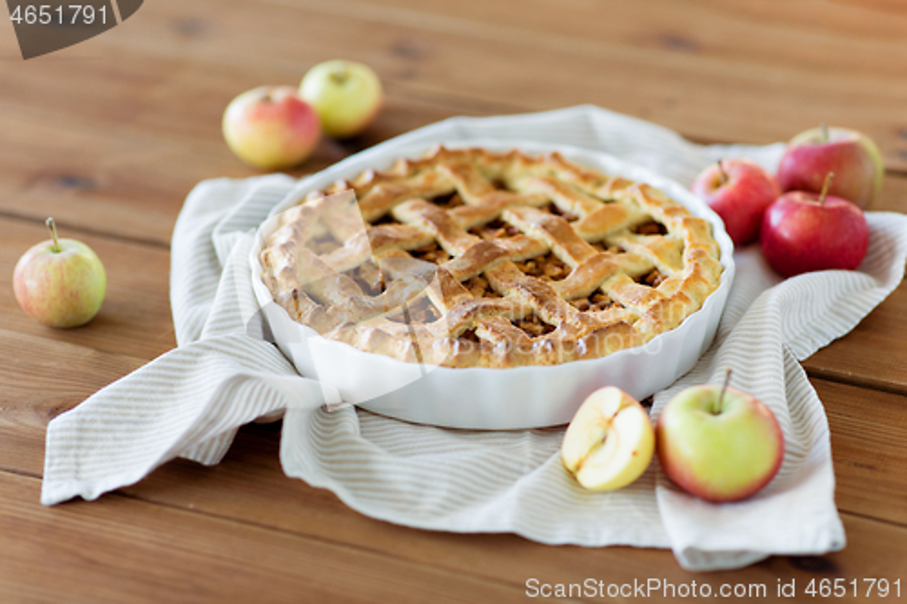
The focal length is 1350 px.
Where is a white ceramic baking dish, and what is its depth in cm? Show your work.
Pixel: (490, 383)
Endpoints: (276, 340), (715, 325)
Size in pixels = √((715 - 276)² + (340 - 325)²) = 439 px
Real size ≈ 24.5 cm
Depth = focal length × real size / size in pixels = 1350 × 24.5 / 439 = 75.3 cm
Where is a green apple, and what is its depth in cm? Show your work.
Pixel: (719, 443)
Endpoints: (659, 421), (779, 465)
Size in pixels = √((779 - 659)² + (465 - 421)²) = 128 px
Real size ≈ 6.6 cm
Depth = focal length × real size / size in pixels = 1350 × 6.6 / 128 = 69.6 cm
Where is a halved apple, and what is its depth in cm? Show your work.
Pixel: (608, 441)
Endpoints: (592, 488), (624, 392)
Size in pixels = √((624 - 592)² + (488 - 392)²) = 101 px
Real size ≈ 5.3 cm
Depth = focal length × real size / size in pixels = 1350 × 5.3 / 101 = 70.8 cm
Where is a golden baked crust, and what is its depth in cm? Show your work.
Pixel: (490, 260)
Endpoints: (262, 260), (719, 263)
Size in pixels = √((719 - 262)² + (263 - 260)²) = 457 px
Real size ≈ 28.1 cm
Depth = focal length × real size / size in pixels = 1350 × 28.1 / 457 = 83.0 cm
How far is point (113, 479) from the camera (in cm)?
71.6
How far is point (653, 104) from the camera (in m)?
1.148
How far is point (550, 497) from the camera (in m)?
0.710
